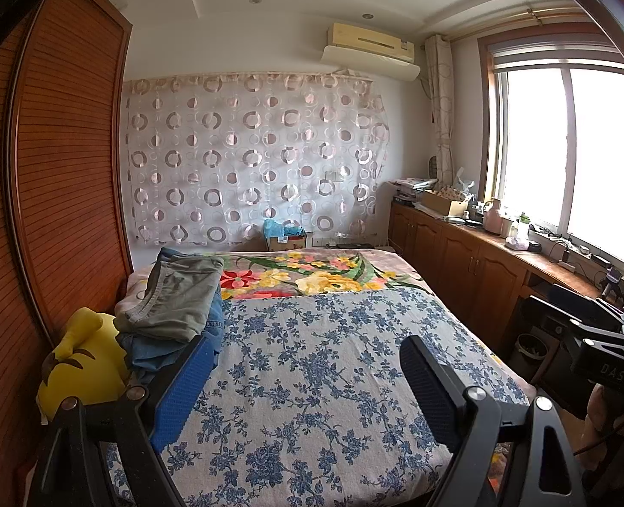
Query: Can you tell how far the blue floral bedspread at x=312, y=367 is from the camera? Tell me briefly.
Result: 0.41 metres or so.
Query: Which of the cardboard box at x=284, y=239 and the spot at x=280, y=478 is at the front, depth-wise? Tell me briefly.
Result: The nearer one is the spot at x=280, y=478.
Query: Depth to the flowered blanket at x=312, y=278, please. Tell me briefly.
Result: Somewhere near 1.27 metres.
